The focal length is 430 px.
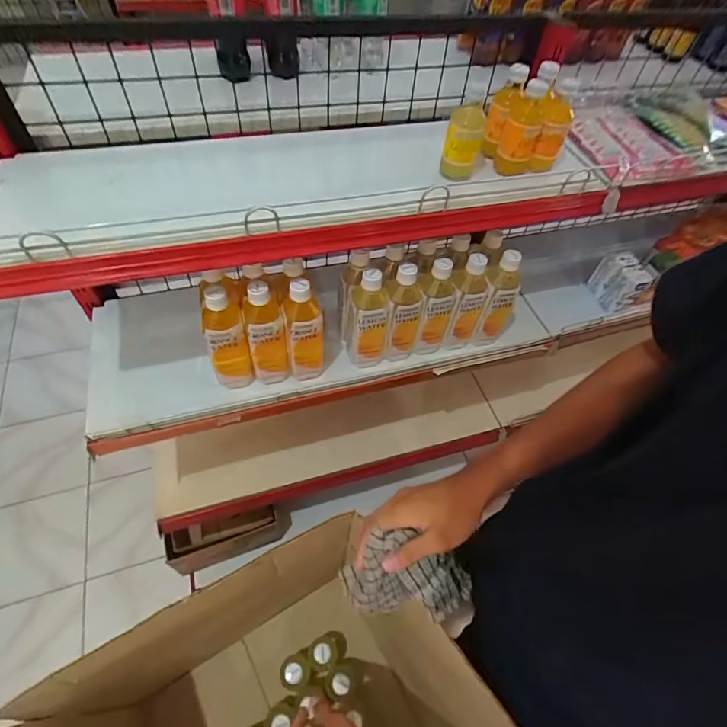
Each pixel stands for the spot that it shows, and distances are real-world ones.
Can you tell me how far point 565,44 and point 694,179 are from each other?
30.9cm

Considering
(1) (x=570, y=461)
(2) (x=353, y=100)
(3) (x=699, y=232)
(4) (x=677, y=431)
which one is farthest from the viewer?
(3) (x=699, y=232)

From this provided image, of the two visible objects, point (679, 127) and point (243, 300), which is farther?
point (679, 127)

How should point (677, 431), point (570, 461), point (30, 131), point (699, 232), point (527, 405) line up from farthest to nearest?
point (527, 405), point (699, 232), point (30, 131), point (570, 461), point (677, 431)

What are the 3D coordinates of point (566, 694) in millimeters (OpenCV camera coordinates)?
(183, 298, 384)

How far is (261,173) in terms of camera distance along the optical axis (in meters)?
0.712

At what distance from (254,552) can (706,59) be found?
1.620 meters

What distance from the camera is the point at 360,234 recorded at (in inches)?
23.11

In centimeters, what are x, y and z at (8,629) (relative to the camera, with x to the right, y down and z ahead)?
(-97.4, 73.0, 116.6)

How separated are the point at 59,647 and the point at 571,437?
4.702ft

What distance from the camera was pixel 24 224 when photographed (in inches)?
24.26

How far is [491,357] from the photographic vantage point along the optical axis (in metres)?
0.819

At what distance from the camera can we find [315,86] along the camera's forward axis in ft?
2.364

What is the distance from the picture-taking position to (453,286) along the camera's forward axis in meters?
0.717

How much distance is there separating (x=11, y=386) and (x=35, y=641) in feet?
2.831

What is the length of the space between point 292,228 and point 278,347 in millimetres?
208

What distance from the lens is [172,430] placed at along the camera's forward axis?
2.326 ft

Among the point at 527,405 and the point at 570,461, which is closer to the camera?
the point at 570,461

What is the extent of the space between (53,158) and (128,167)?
92mm

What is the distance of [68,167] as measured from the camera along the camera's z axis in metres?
0.608

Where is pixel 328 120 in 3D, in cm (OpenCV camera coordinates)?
(-6.2, -42.5, 74.3)

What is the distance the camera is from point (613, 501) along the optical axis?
35.4 cm

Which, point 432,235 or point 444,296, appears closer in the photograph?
point 432,235
